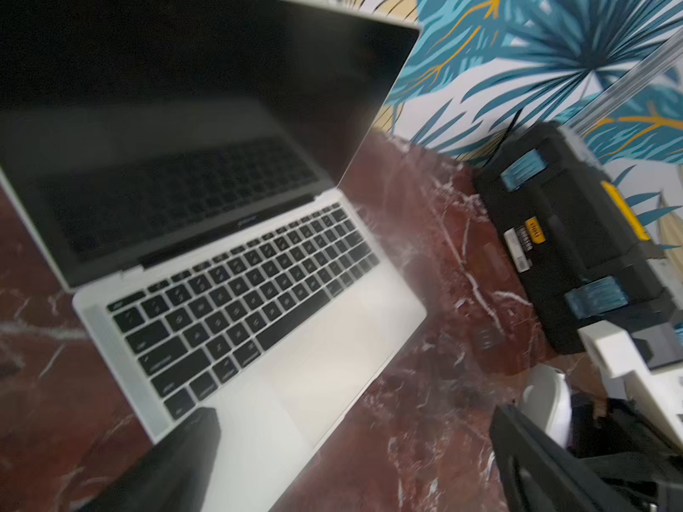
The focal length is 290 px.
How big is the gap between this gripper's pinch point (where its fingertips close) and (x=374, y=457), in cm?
23.8

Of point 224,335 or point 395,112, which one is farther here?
point 395,112

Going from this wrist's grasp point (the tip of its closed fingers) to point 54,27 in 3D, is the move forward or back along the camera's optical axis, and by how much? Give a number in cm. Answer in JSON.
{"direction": "forward", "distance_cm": 1.8}

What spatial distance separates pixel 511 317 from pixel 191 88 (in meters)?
0.558

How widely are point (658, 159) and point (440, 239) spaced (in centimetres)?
50.2

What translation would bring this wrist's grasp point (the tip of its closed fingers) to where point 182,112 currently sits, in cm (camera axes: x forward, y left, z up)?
(8.0, 10.0, 13.0)

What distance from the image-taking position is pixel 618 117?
619 millimetres

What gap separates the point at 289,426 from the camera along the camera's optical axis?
256 mm

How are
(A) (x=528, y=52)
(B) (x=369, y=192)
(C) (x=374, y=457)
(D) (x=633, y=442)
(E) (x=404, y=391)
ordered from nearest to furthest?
1. (D) (x=633, y=442)
2. (C) (x=374, y=457)
3. (E) (x=404, y=391)
4. (B) (x=369, y=192)
5. (A) (x=528, y=52)

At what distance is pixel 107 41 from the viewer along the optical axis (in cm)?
12.7

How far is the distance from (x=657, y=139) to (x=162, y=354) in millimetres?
911

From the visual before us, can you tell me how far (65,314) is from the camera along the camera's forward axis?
0.226 meters

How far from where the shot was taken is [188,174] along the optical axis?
0.716 feet

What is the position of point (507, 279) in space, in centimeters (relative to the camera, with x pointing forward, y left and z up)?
(55.7, -33.1, -4.4)

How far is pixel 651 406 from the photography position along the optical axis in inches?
7.64

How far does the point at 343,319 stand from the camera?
329 mm

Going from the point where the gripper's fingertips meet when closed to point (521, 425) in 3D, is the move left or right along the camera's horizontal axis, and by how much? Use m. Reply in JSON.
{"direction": "right", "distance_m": 0.046}

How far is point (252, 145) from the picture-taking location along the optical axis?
9.43 inches

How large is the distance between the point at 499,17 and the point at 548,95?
0.247 metres

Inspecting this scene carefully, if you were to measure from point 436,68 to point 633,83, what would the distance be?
0.460 metres

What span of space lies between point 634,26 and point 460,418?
73.4cm

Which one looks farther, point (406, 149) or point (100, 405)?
point (406, 149)

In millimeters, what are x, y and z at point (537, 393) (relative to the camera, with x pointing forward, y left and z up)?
(225, -158, -104)

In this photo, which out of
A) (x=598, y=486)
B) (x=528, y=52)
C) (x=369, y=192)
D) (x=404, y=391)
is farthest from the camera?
(x=528, y=52)

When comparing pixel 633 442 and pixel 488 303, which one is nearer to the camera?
pixel 633 442

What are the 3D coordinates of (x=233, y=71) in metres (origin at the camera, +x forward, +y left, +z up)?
(0.177, 0.066, 0.105)

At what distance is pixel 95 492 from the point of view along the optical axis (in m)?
0.193
